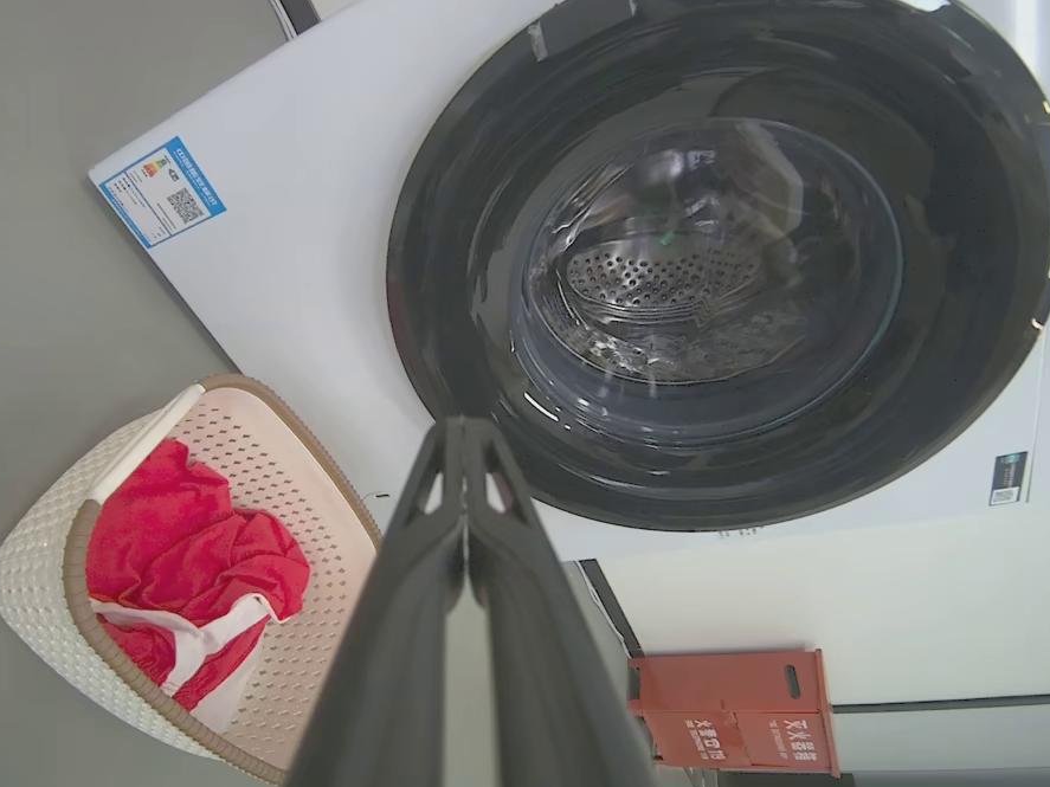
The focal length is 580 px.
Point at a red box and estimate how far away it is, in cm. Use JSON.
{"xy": [734, 709], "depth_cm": 161.5}
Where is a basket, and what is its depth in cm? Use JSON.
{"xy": [229, 417], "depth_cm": 52.9}
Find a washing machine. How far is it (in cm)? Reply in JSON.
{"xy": [754, 215], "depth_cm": 46.0}
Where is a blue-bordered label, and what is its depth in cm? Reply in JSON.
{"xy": [160, 194], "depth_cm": 55.0}
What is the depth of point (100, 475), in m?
0.362
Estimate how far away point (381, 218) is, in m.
0.508
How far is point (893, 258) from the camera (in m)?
0.433
